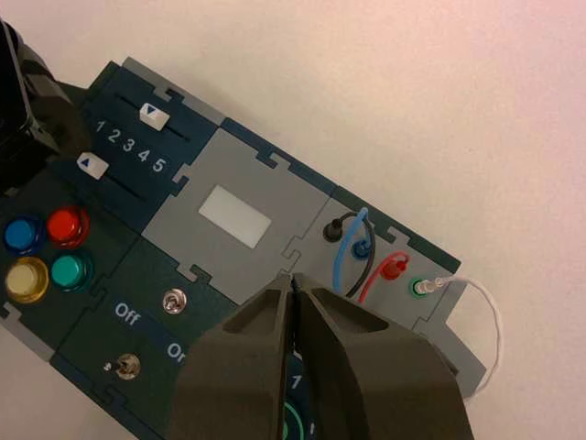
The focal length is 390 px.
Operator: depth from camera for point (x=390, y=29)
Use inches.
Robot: 15.9 inches
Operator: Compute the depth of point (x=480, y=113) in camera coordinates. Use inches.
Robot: 15.2 inches
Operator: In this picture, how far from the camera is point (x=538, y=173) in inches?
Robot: 14.7 inches
